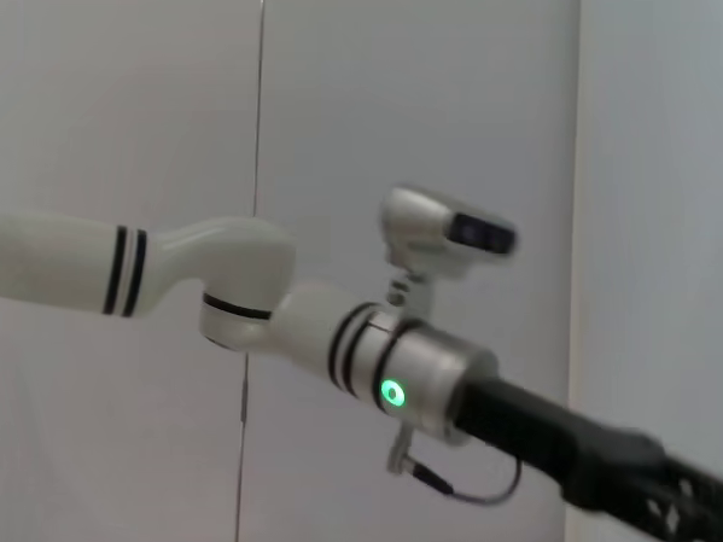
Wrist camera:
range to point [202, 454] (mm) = 766
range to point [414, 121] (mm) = 831
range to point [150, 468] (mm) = 754
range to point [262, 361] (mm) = 784
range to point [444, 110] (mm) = 839
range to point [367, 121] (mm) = 818
